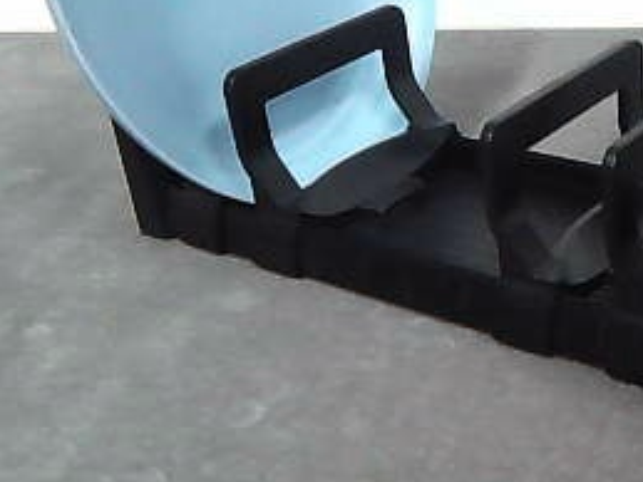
Tell me the distance from the camera to the spot at 599,403.
about 0.354m
Tell me the distance from the camera to the spot at 490,249.
about 0.448m
Tell me the distance from the camera to the spot at 192,386.
about 0.397m
